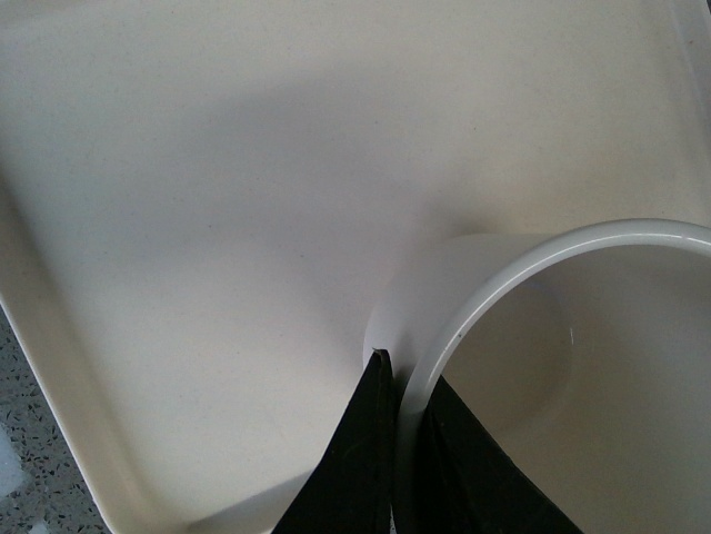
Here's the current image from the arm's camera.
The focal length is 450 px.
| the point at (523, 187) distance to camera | 8 inches |
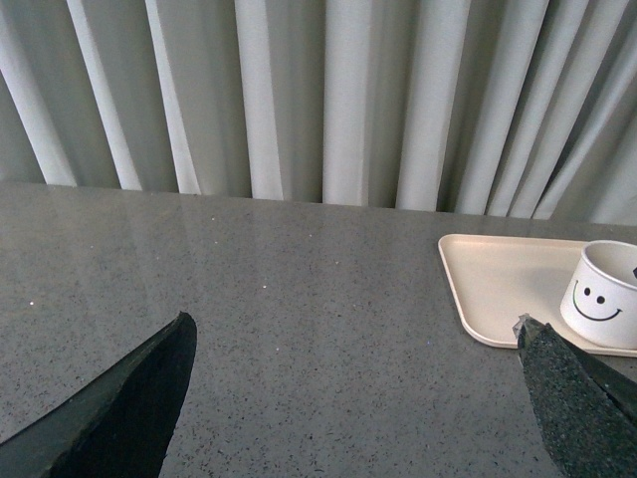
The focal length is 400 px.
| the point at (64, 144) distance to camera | 28 inches |
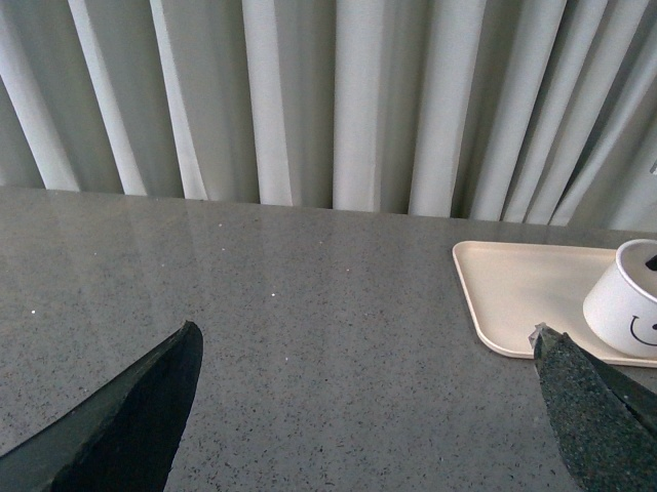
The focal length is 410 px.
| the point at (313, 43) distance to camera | 23 inches |
